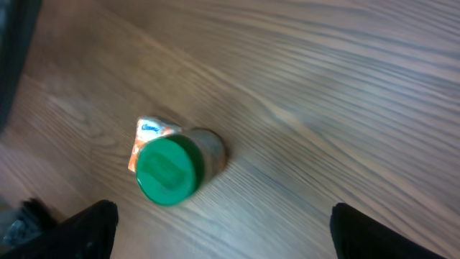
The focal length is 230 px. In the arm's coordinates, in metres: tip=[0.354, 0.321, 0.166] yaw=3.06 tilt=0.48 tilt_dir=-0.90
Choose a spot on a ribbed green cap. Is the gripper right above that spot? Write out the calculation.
Ribbed green cap: at (169, 165)
Where the gripper would land: (280, 147)
Error right in the picture ≈ -0.088 m
Error up in the picture ≈ -0.009 m
Picture right, in the arm's axes = (cos(yaw), sin(yaw)) = (cos(3.06), sin(3.06)) = (-0.997, 0.082)
Picture up, in the arm's axes = (-sin(yaw), cos(yaw)) = (-0.082, -0.997)
Move = error right · picture right + error up · picture up = -0.088 · (-0.997, 0.082) + (-0.009) · (-0.082, -0.997) = (0.088, 0.002) m
Goal = tip + move = (0.354, 0.321) + (0.088, 0.002) = (0.442, 0.323) m
Length of the move = √(0.088² + 0.002²) = 0.088 m
Lined up (within 0.02 m)? 0.088 ≥ 0.02, so no
